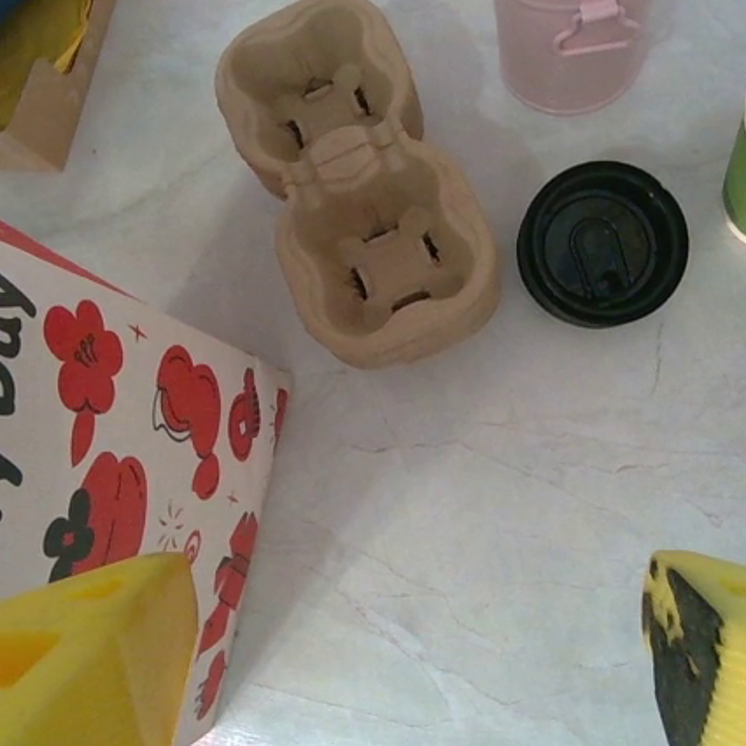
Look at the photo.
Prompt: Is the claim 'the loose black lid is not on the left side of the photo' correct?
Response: Yes

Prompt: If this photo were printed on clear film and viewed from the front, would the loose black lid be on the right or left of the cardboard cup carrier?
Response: Right

